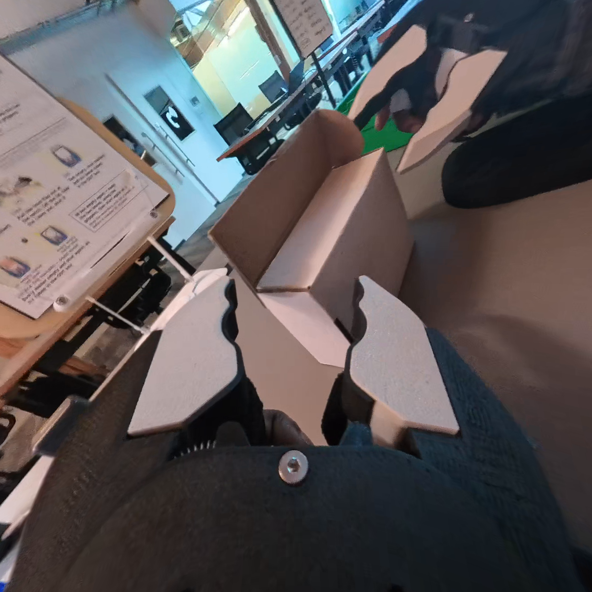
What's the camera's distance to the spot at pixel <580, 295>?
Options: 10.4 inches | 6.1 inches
6.1 inches
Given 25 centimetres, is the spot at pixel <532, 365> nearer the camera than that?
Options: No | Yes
Yes
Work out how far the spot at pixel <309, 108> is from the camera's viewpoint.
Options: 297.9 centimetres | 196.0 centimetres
297.9 centimetres
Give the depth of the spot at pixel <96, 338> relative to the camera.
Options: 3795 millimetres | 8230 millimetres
3795 millimetres
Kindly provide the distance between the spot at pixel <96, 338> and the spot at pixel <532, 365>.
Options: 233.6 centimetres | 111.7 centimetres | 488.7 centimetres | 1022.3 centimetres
488.7 centimetres
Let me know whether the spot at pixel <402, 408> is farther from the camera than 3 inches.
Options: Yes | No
No
